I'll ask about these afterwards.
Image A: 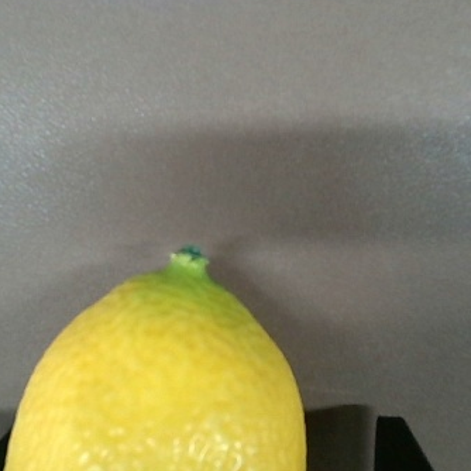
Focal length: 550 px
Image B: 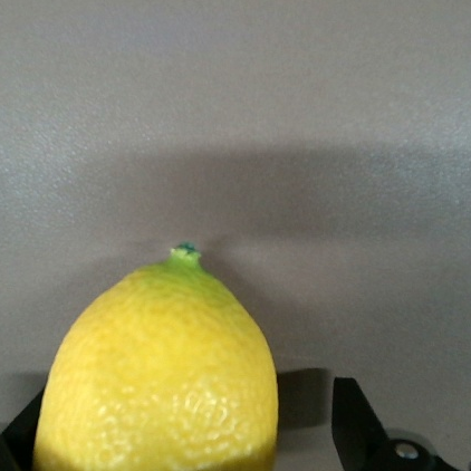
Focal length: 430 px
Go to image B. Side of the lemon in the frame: left.
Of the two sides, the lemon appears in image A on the left.
